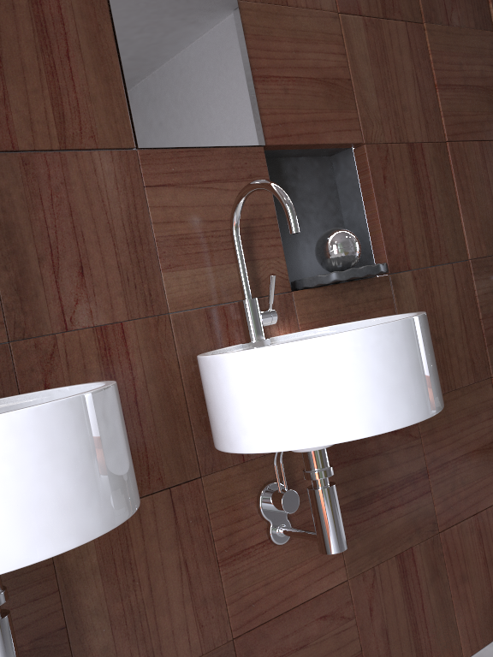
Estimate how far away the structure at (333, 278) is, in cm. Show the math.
Opposite edges: (291, 285), (387, 267)
Physical size ≈ 22.2 cm
Size in pixels = √((387 - 291)² + (285 - 267)²) = 98 px
Focal length ≈ 760 px
Distance from the camera = focal length × physical size / size in pixels = 760 × 22.2 / 98 = 172.2 cm
